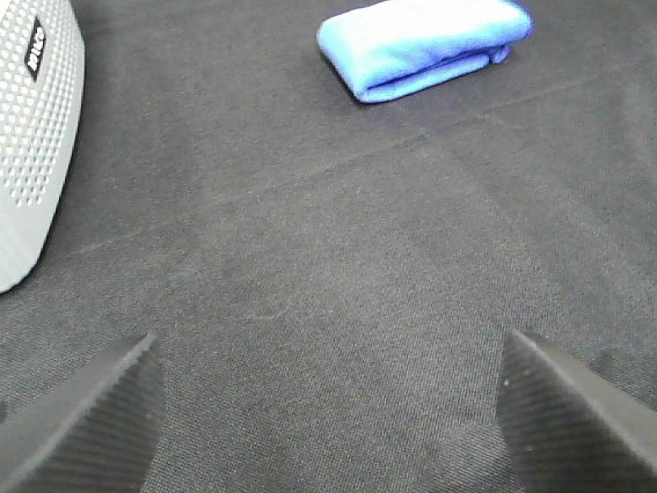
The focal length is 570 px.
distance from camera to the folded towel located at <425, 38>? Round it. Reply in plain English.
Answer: About 20 inches from the camera.
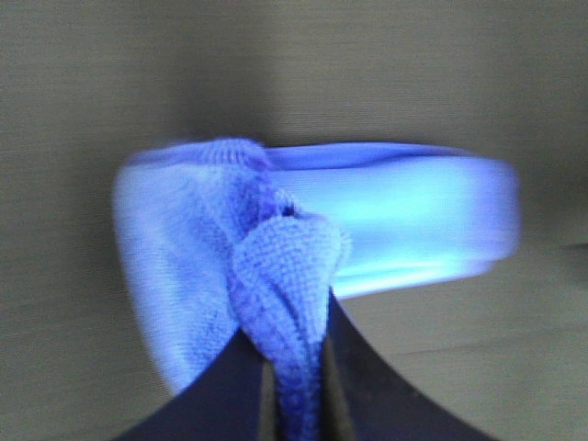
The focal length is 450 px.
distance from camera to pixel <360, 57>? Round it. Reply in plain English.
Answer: About 12 inches from the camera.
